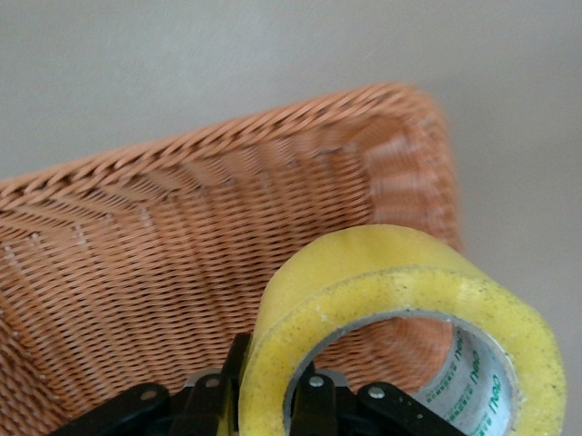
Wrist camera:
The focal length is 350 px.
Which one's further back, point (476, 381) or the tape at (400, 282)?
point (476, 381)
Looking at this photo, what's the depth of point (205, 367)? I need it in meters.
~0.286 meters
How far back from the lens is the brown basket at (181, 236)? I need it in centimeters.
~25.1 centimeters
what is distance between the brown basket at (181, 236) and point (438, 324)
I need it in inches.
~7.5 inches
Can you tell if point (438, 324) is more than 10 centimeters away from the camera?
yes
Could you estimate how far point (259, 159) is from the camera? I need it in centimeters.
~21.6 centimeters
